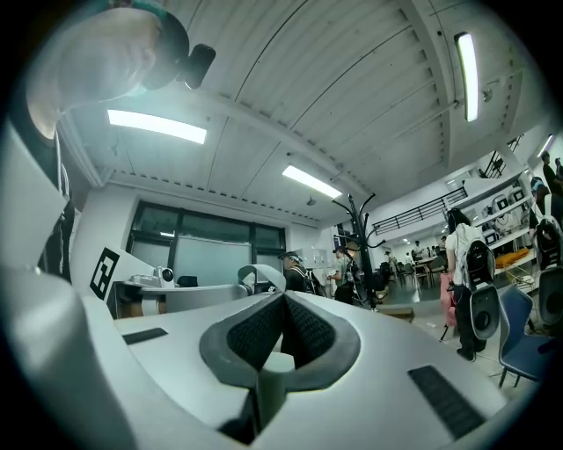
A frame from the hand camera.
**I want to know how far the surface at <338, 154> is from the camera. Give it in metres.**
1.834

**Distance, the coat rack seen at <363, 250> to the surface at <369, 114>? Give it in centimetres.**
169.4

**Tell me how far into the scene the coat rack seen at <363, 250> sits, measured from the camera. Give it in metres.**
0.738

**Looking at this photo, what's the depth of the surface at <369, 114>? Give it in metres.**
1.193

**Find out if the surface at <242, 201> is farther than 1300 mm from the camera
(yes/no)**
yes

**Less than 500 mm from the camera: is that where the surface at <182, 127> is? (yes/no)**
no

